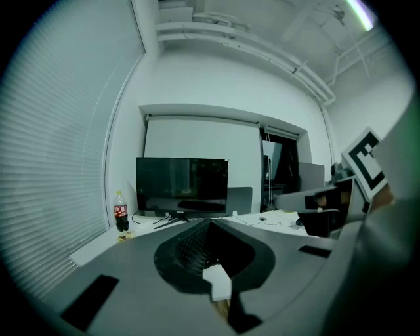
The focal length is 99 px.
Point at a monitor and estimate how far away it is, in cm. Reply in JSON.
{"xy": [182, 185], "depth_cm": 62.4}
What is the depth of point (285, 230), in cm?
49.4
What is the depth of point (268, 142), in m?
1.264
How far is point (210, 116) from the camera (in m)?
1.059
